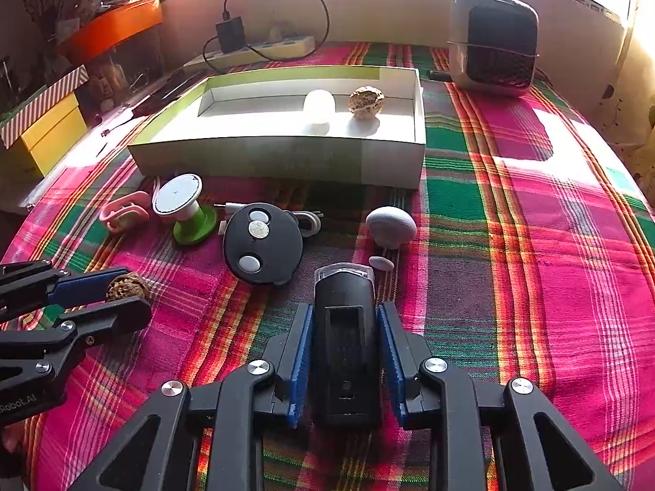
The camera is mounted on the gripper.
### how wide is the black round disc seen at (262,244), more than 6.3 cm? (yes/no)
no

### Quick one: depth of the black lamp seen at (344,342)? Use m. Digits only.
0.105

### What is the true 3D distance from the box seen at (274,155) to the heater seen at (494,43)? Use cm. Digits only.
28.1

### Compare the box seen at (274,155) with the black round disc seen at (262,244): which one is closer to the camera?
black round disc

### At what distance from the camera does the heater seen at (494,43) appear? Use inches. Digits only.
9.3

